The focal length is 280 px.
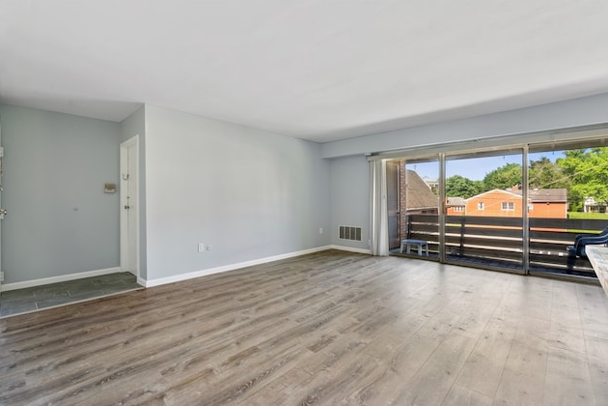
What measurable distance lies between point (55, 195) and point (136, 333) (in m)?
2.85

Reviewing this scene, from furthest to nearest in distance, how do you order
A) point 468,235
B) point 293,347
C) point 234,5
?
point 468,235 → point 293,347 → point 234,5

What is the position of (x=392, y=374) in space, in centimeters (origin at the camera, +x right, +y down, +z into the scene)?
(61, 118, 193)

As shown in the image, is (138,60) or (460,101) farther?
(460,101)

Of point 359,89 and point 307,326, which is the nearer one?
point 307,326

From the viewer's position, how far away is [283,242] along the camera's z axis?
5713 millimetres

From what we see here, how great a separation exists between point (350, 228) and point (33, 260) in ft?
17.9

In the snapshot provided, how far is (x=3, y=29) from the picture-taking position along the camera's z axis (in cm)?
208

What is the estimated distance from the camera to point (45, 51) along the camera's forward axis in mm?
2412

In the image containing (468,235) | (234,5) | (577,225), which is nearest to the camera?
(234,5)

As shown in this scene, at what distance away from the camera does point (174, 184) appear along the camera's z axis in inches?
161

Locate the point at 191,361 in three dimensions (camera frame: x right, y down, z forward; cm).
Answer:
(-84, 118, 210)

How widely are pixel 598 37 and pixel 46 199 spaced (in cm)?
636

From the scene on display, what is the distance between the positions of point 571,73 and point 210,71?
370 centimetres

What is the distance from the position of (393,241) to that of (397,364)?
4.17 metres

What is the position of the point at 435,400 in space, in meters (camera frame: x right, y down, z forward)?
(0.78, 1.17, 1.67)

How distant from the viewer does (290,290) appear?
369 cm

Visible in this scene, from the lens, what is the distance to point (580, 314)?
2.88 m

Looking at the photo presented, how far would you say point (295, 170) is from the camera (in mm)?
5970

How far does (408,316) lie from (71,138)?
515cm

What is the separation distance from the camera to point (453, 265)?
5.01m

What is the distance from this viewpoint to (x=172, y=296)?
347 centimetres

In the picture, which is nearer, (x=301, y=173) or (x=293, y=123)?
(x=293, y=123)
